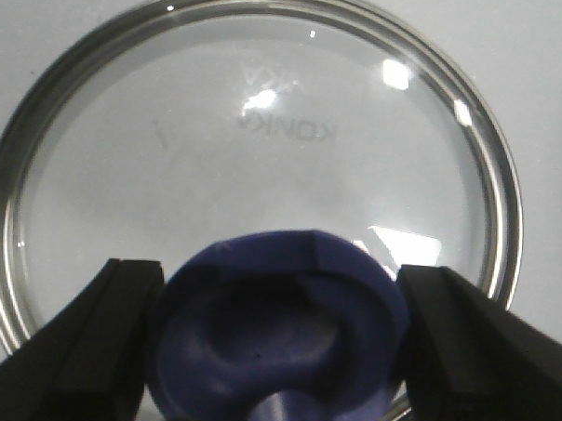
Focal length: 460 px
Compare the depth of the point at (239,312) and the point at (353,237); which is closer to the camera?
point at (239,312)
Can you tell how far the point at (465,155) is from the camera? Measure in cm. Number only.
16.2
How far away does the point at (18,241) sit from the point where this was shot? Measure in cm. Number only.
15.3
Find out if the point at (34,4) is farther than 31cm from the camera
Nope
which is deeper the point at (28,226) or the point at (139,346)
point at (28,226)
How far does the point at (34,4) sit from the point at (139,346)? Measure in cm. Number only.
10.9
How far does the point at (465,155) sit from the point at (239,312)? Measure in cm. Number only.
10.5
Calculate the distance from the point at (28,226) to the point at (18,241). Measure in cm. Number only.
0.6
